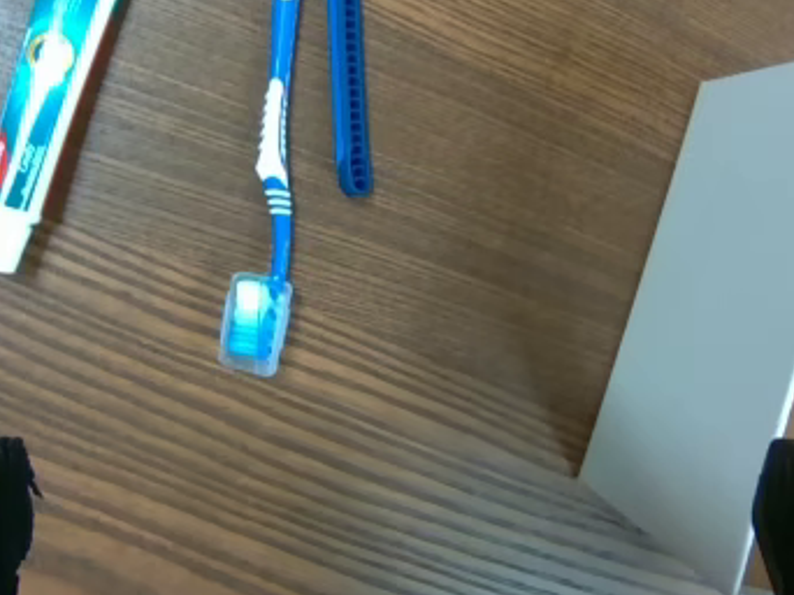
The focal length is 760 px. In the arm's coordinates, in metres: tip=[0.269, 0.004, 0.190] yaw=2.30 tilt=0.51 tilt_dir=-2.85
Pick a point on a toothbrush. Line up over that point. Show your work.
Toothbrush: pixel (261, 298)
Spot straight below the gripper: (276, 298)
Offset right in the picture: about -0.006 m
Offset up in the picture: about 0.000 m
Picture right, in the arm's axes = (cos(yaw), sin(yaw)) = (cos(2.30), sin(2.30)) = (-0.666, 0.746)
Picture up, in the arm's axes = (-sin(yaw), cos(yaw)) = (-0.746, -0.666)
Move = offset right * picture right + offset up * picture up = -0.006 * (-0.666, 0.746) + 0.000 * (-0.746, -0.666) = (0.004, -0.004) m
Goal = tip + move = (0.269, 0.004) + (0.004, -0.004) = (0.273, 0.000) m
Distance to move = sqrt(0.004^2 + (-0.004)^2) = 0.006 m
Lined up to begin with (within 0.02 m)? 0.006 < 0.02, so yes
